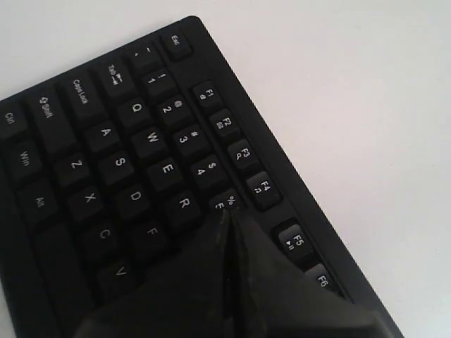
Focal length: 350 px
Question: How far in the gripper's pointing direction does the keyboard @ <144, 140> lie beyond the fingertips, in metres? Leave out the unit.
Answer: 0.069

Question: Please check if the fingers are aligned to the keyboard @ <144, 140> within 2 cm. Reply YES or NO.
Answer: NO.

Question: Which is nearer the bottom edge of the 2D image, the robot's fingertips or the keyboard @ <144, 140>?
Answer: The robot's fingertips.

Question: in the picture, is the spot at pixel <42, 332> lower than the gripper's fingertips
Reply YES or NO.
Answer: YES.

